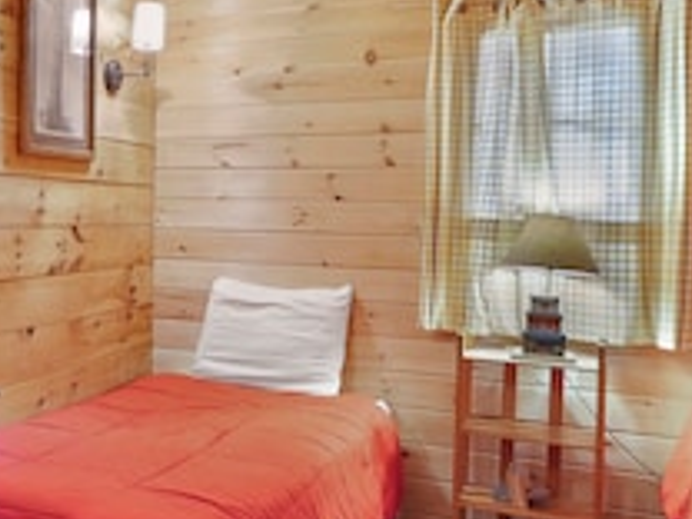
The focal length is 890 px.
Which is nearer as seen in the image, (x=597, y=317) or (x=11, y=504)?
(x=11, y=504)

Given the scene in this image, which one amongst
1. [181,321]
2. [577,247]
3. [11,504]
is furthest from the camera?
[181,321]

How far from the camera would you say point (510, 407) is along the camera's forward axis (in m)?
3.17

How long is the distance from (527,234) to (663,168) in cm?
50

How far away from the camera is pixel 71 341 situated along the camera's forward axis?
2.82 metres

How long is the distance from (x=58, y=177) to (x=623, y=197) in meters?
1.78

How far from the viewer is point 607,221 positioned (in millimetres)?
3194

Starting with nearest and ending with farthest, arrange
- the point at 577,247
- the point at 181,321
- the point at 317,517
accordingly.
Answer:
the point at 317,517, the point at 577,247, the point at 181,321

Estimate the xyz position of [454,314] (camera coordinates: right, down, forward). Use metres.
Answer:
(0.32, 0.18, 3.27)

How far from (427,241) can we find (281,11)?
3.22 feet

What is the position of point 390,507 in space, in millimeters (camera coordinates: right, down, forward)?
(98, 759, 2962)

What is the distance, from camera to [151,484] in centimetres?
193

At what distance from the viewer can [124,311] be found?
3.22 m

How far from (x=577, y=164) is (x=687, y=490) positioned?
1.02 meters

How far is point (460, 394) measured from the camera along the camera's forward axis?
9.84 feet

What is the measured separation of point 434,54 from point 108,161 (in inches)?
45.9

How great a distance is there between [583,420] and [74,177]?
1.82m

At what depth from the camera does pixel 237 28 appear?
3.36 m

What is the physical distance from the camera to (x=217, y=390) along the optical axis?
2969 millimetres

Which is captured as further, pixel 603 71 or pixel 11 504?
pixel 603 71

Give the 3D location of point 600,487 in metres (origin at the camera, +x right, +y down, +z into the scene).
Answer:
(0.67, 0.65, 2.96)

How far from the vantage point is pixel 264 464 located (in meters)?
2.18

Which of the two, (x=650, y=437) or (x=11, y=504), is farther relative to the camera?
(x=650, y=437)
